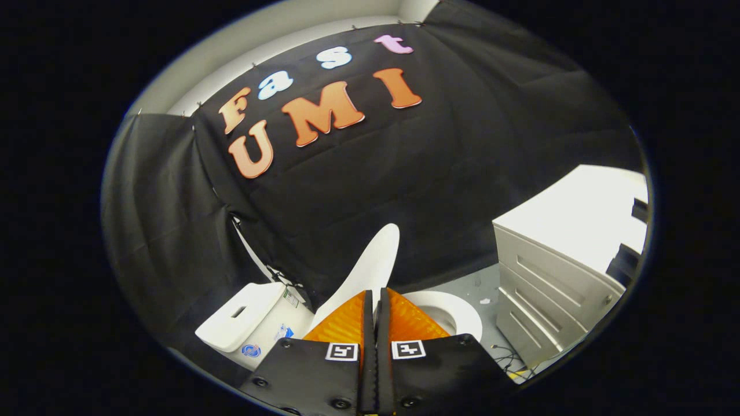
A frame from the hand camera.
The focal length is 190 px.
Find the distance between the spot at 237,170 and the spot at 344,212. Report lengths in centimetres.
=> 81.4
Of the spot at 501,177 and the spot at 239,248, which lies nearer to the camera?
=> spot at 501,177
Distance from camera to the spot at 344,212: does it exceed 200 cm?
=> no
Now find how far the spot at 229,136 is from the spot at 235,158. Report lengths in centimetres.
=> 20.0
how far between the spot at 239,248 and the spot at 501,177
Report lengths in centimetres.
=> 173.1
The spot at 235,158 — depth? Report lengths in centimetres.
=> 97.7
